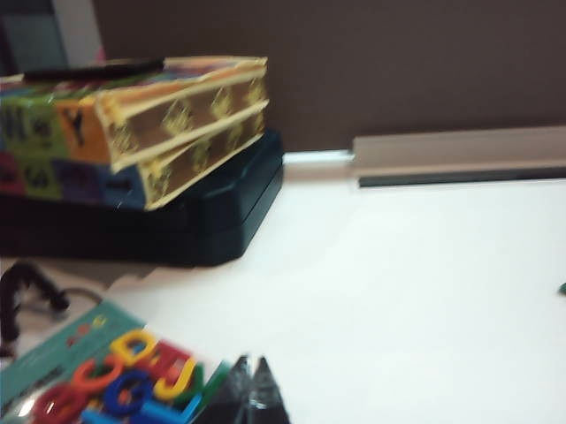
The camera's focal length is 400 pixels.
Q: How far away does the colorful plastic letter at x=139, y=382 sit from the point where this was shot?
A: The colorful plastic letter at x=139, y=382 appears at a camera distance of 26.6 cm.
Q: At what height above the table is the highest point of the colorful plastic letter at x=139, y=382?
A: The top of the colorful plastic letter at x=139, y=382 is 3.9 cm above the table.
